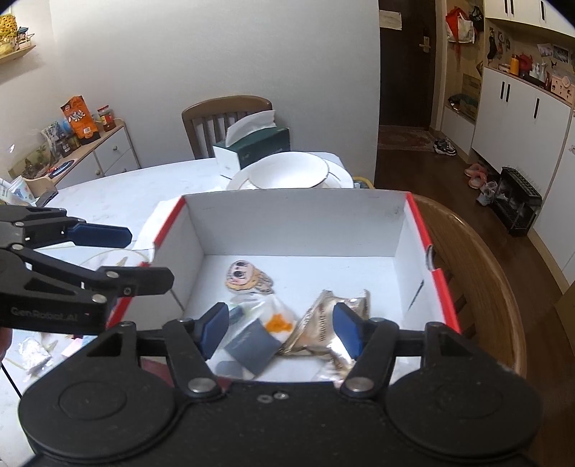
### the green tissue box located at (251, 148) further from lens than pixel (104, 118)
nope

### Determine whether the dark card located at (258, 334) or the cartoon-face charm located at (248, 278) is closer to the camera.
the dark card

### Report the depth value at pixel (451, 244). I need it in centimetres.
35.8 centimetres

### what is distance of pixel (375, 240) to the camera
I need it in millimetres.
332 millimetres

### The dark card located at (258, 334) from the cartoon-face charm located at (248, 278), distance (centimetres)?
7.9 centimetres

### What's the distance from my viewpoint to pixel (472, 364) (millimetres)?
55 millimetres

